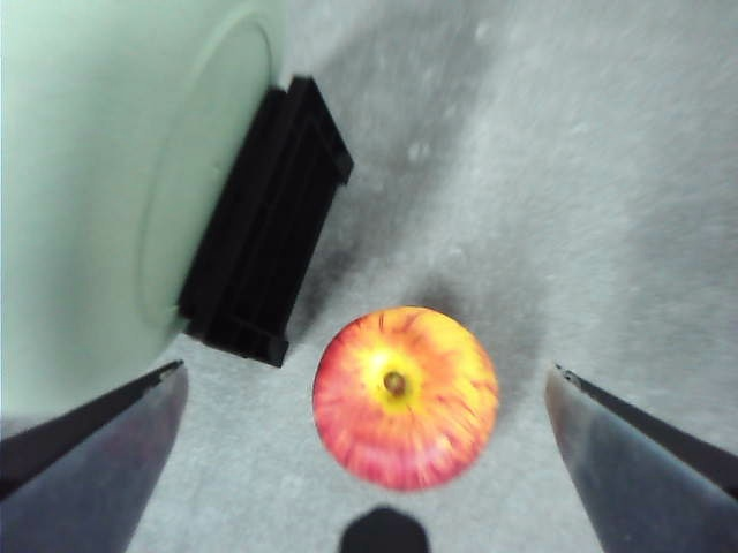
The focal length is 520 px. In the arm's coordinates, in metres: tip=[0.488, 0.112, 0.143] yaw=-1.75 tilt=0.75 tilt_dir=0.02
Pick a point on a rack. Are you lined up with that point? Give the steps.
Rack: pixel (268, 225)
Spot straight below the gripper: (404, 403)
Offset right in the image ≈ -0.057 m
Offset up in the image ≈ 0.074 m
Image right, in the arm's axes = (cos(yaw), sin(yaw)) = (cos(-1.75), sin(-1.75)) = (-0.178, -0.984)
Image up, in the arm's axes = (-sin(yaw), cos(yaw)) = (0.984, -0.178)
Move = offset right × image right + offset up × image up = -0.057 × (-0.178, -0.984) + 0.074 × (0.984, -0.178) = (0.083, 0.043) m
New position = tip + move = (0.488, 0.112) + (0.083, 0.043) = (0.571, 0.155) m
Length of the move = √(0.083² + 0.043²) = 0.093 m
Lined up (within 0.02 m)? 0.093 ≥ 0.02, so no
